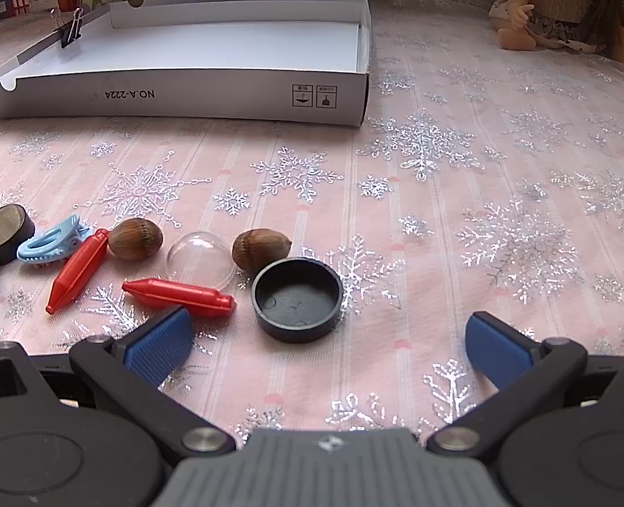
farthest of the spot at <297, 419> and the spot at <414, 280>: the spot at <414, 280>
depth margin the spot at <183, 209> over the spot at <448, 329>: 4.6 cm
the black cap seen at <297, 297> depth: 16.5 cm
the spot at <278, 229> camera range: 19.5 cm
